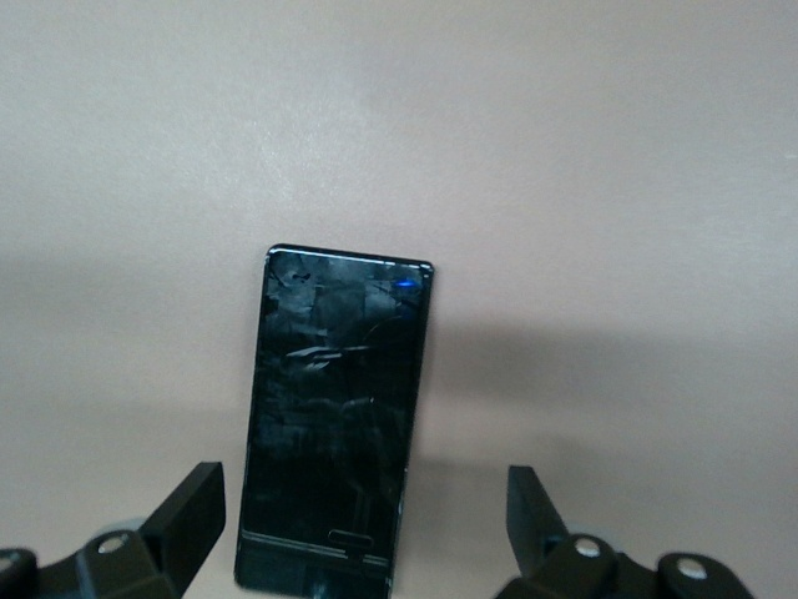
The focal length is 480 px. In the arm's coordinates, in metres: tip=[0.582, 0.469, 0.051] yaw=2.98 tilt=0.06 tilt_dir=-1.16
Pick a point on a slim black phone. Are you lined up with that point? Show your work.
Slim black phone: pixel (334, 418)
Going straight down, the gripper lands at: (379, 433)
Error right in the image ≈ -0.019 m
Error up in the image ≈ 0.006 m
Image right, in the arm's axes = (cos(yaw), sin(yaw)) = (cos(2.98), sin(2.98)) = (-0.987, 0.161)
Image up, in the arm's axes = (-sin(yaw), cos(yaw)) = (-0.161, -0.987)
Move = error right * image right + error up * image up = -0.019 * (-0.987, 0.161) + 0.006 * (-0.161, -0.987) = (0.018, -0.009) m
Target = tip + move = (0.582, 0.469) + (0.018, -0.009) = (0.600, 0.460) m
Distance to move = sqrt(0.018^2 + (-0.009)^2) = 0.02012 m
Lined up (within 0.02 m)? 0.02012 >= 0.02, so no
